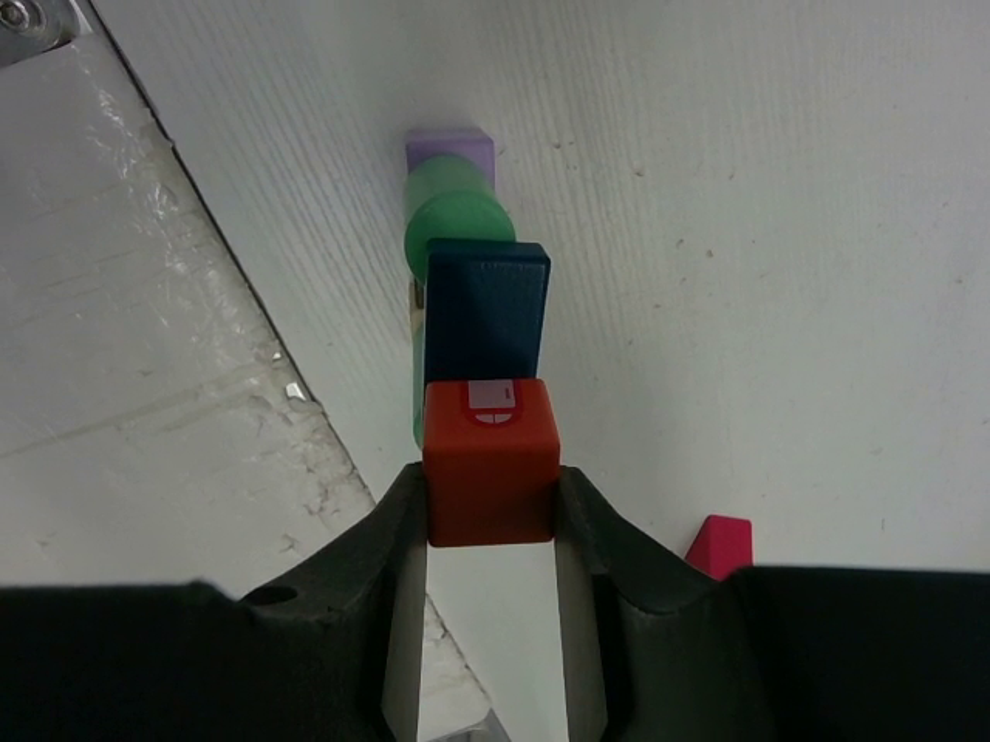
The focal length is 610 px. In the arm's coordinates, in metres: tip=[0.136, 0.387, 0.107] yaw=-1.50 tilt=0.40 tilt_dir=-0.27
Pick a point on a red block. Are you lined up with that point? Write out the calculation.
Red block: pixel (489, 436)
Where the gripper would land: (501, 453)
Gap right in the image ≈ -0.004 m
Gap up in the image ≈ 0.012 m
Image right, in the arm's axes = (cos(yaw), sin(yaw)) = (cos(-1.50), sin(-1.50)) = (0.071, -0.997)
Image up, in the arm's axes = (-sin(yaw), cos(yaw)) = (0.997, 0.071)
Move = gap right × image right + gap up × image up = -0.004 × (0.071, -0.997) + 0.012 × (0.997, 0.071) = (0.012, 0.005) m
New position = tip + move = (0.136, 0.387) + (0.012, 0.005) = (0.148, 0.392) m
Length of the move = √(0.012² + 0.005²) = 0.013 m
Lined up (within 0.02 m)? 0.013 < 0.02, so yes
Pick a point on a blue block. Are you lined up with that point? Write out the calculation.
Blue block: pixel (486, 286)
Where the gripper would land: (501, 453)
Gap right in the image ≈ -0.001 m
Gap up in the image ≈ 0.036 m
Image right, in the arm's axes = (cos(yaw), sin(yaw)) = (cos(-1.50), sin(-1.50)) = (0.071, -0.997)
Image up, in the arm's axes = (-sin(yaw), cos(yaw)) = (0.997, 0.071)
Move = gap right × image right + gap up × image up = -0.001 × (0.071, -0.997) + 0.036 × (0.997, 0.071) = (0.036, 0.004) m
New position = tip + move = (0.136, 0.387) + (0.036, 0.004) = (0.172, 0.391) m
Length of the move = √(0.036² + 0.004²) = 0.036 m
Lined up (within 0.02 m)? 0.036 ≥ 0.02, so no
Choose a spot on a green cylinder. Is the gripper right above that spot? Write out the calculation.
Green cylinder: pixel (452, 201)
Where the gripper would land: (501, 453)
Gap right in the image ≈ -0.008 m
Gap up in the image ≈ 0.054 m
Image right, in the arm's axes = (cos(yaw), sin(yaw)) = (cos(-1.50), sin(-1.50)) = (0.071, -0.997)
Image up, in the arm's axes = (-sin(yaw), cos(yaw)) = (0.997, 0.071)
Move = gap right × image right + gap up × image up = -0.008 × (0.071, -0.997) + 0.054 × (0.997, 0.071) = (0.053, 0.012) m
New position = tip + move = (0.136, 0.387) + (0.053, 0.012) = (0.189, 0.399) m
Length of the move = √(0.053² + 0.012²) = 0.054 m
Lined up (within 0.02 m)? 0.054 ≥ 0.02, so no
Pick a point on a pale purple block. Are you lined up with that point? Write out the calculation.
Pale purple block: pixel (472, 146)
Where the gripper would land: (501, 453)
Gap right in the image ≈ 0.002 m
Gap up in the image ≈ 0.059 m
Image right, in the arm's axes = (cos(yaw), sin(yaw)) = (cos(-1.50), sin(-1.50)) = (0.071, -0.997)
Image up, in the arm's axes = (-sin(yaw), cos(yaw)) = (0.997, 0.071)
Move = gap right × image right + gap up × image up = 0.002 × (0.071, -0.997) + 0.059 × (0.997, 0.071) = (0.059, 0.002) m
New position = tip + move = (0.136, 0.387) + (0.059, 0.002) = (0.195, 0.389) m
Length of the move = √(0.059² + 0.002²) = 0.059 m
Lined up (within 0.02 m)? 0.059 ≥ 0.02, so no
